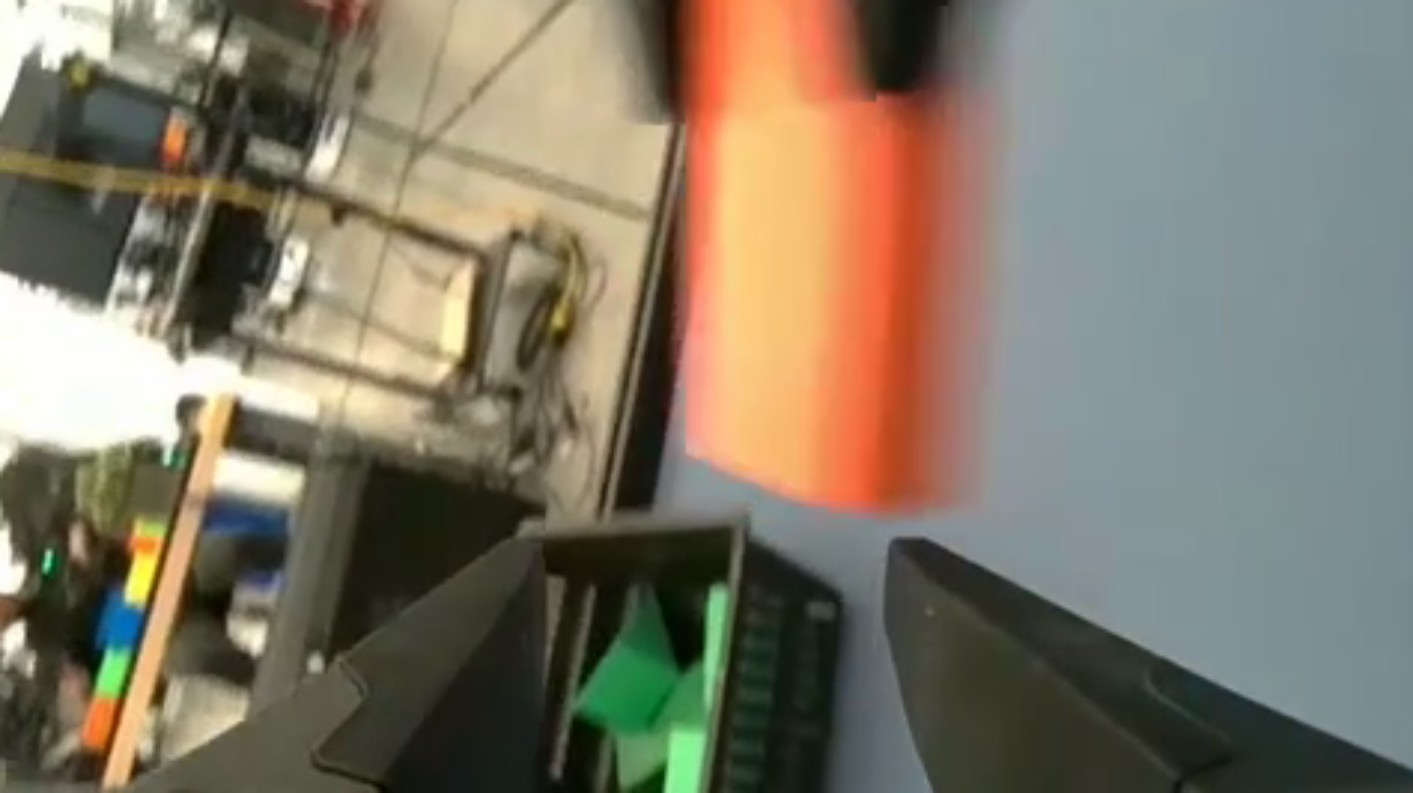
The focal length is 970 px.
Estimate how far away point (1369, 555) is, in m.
0.18
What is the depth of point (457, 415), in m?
2.78
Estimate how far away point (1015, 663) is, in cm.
7.6
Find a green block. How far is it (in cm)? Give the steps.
Location: (633, 678)
Edge pixels: (604, 728), (663, 628)
Apparent size = √((663 - 604)² + (728 - 628)²) = 116 px
True size ≈ 4.1 cm
Distance from the camera = focal length × true size / apparent size = 970 × 4.1 / 116 = 34.3 cm
